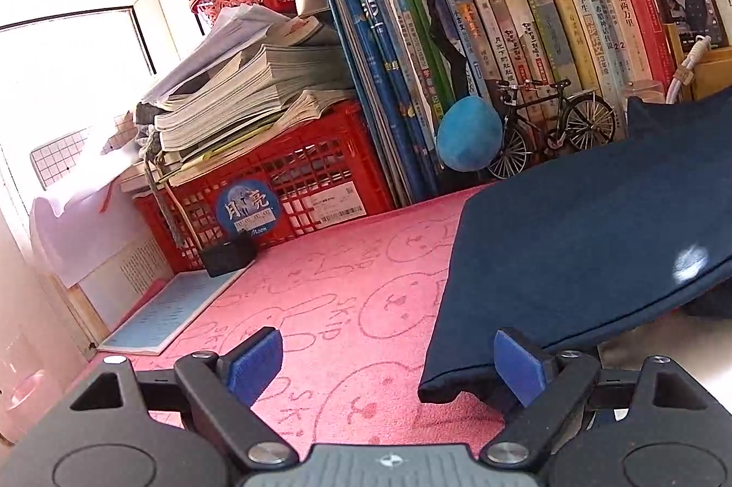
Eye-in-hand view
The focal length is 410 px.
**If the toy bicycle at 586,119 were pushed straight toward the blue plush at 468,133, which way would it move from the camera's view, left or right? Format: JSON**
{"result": "left"}

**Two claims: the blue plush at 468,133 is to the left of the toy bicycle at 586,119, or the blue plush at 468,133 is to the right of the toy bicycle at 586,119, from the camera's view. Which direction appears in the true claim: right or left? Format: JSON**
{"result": "left"}

